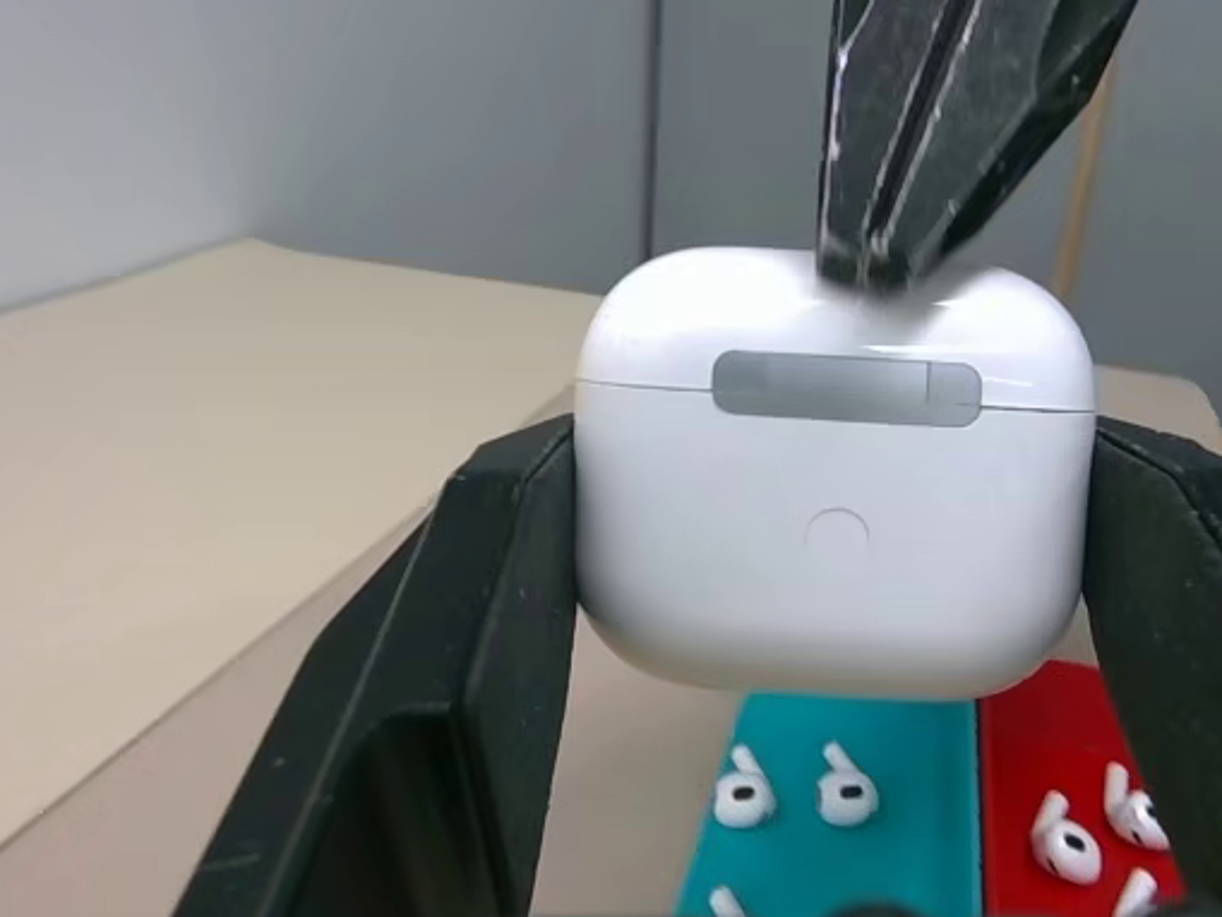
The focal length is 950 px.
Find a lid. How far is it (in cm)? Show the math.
Position in the image: (699, 306)
Edge pixels: (599, 312), (1081, 339)
Size in pixels = √((1081 - 599)² + (339 - 312)²) = 483 px
Physical size ≈ 4.6 cm
Depth = focal length · physical size / size in pixels = 950 · 4.6 / 483 = 9.0 cm
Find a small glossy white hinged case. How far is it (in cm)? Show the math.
Position in the image: (834, 481)
Edge pixels: (578, 460), (1086, 484)
Size in pixels = √((1086 - 578)² + (484 - 460)²) = 509 px
Physical size ≈ 4.9 cm
Depth = focal length · physical size / size in pixels = 950 · 4.9 / 509 = 9.1 cm
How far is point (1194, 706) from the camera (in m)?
0.07
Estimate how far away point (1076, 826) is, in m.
0.26
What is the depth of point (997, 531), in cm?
8.7
